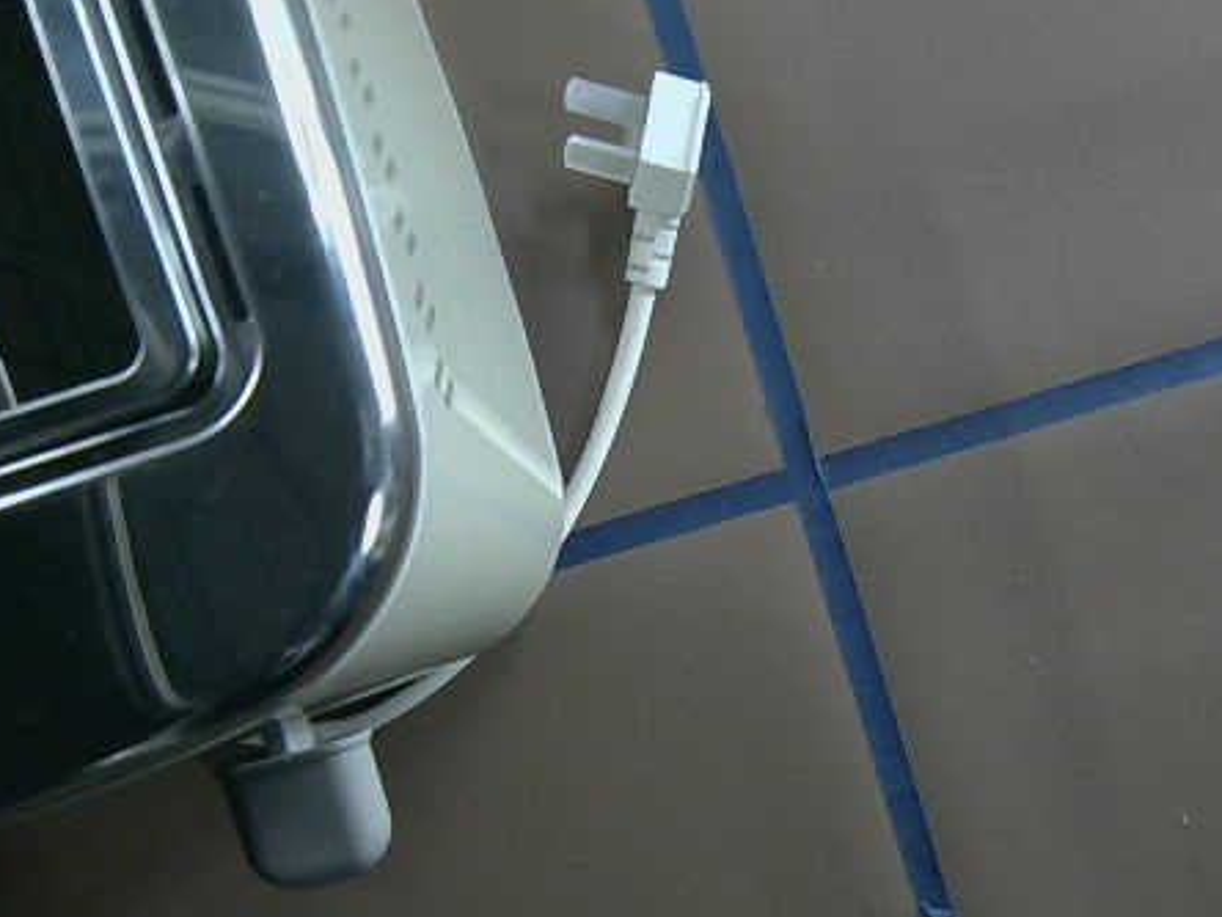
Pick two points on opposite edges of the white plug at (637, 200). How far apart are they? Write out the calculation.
Actual span ≈ 4.7 cm
Opposite edges: (637, 95), (637, 282)
Apparent span = 282 − 95 = 187 px
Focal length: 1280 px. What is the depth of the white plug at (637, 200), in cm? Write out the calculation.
Depth = focal length × actual span / apparent span = 1280 × 4.7 / 187 = 32.2 cm
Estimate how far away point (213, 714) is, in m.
0.188
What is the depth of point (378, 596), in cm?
19.1
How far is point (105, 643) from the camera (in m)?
0.184
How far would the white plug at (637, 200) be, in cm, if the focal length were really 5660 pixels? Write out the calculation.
Depth = focal length × actual span / apparent span = 5660 × 4.7 / 187 = 142.3 cm
